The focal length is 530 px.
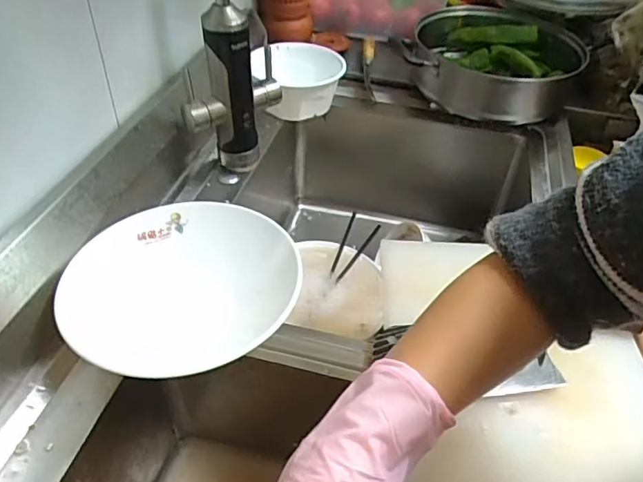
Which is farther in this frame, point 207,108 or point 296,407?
point 207,108

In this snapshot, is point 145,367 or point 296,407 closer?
point 145,367

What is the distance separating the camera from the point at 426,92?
94.4 centimetres

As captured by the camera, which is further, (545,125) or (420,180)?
(420,180)

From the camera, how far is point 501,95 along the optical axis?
0.844 meters

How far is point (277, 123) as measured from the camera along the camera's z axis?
91.2 centimetres

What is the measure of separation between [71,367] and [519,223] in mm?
445

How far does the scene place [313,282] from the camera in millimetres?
856

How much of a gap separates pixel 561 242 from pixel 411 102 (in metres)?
0.700

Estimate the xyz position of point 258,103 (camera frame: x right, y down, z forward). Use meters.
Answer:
(-0.089, -0.196, 0.753)

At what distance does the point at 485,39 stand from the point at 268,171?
1.607 feet

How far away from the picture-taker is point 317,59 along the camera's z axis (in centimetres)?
97.4

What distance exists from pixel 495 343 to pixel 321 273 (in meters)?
0.615

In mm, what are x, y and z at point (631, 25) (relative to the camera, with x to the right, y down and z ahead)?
(578, -402, 960)

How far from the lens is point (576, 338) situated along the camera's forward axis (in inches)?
12.80

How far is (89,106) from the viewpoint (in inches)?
25.51

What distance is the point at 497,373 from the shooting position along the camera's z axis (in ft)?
1.011

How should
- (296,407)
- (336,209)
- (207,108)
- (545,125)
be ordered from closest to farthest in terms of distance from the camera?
(296,407) → (207,108) → (545,125) → (336,209)

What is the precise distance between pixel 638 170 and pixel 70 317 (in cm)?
46.9

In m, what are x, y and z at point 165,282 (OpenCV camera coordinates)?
(-0.162, 0.044, 0.554)

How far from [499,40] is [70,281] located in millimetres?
851

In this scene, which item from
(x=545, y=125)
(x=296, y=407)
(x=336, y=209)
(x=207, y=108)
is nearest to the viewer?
(x=296, y=407)

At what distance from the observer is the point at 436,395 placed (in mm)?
278
